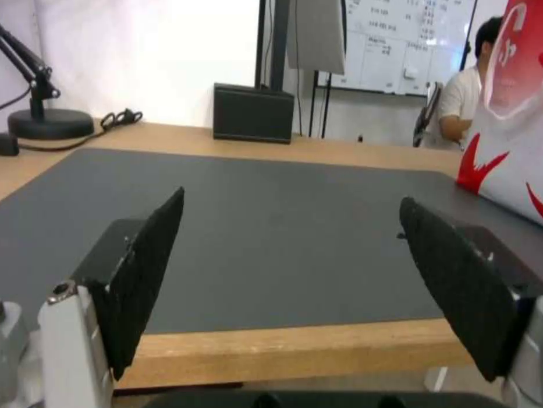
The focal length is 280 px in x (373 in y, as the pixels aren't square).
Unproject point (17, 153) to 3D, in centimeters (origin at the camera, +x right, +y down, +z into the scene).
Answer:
(-40.7, -6.1, 44.6)

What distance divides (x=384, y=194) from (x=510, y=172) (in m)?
0.205

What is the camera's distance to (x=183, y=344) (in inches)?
7.93

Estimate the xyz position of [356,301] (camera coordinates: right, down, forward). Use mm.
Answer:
(78, 67, 260)

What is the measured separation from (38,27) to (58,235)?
63.9 centimetres

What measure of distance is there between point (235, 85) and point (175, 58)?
6.56 inches

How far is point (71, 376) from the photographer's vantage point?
6.0cm

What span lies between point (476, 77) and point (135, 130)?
2.320 m

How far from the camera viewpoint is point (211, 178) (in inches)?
18.23

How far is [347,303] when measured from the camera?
0.254m

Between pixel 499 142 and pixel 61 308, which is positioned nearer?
pixel 61 308

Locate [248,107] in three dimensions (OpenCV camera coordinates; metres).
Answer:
(-0.056, -0.176, 0.688)

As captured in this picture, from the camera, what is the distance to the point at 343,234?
0.357 m

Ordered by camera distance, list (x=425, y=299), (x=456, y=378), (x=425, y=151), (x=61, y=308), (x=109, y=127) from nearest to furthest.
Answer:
1. (x=61, y=308)
2. (x=425, y=299)
3. (x=109, y=127)
4. (x=425, y=151)
5. (x=456, y=378)

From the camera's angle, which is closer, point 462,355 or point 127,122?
point 462,355

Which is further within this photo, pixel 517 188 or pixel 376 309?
pixel 517 188

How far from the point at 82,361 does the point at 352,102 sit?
3.373 metres

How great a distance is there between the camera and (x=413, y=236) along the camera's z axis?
0.118 meters

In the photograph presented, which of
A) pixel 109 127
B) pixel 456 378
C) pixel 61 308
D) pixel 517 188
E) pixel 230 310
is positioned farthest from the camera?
pixel 456 378

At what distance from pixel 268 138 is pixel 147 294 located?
0.642 m

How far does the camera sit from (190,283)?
24.9 centimetres

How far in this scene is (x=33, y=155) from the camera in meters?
0.454

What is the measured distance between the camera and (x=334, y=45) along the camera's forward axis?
179.3 cm
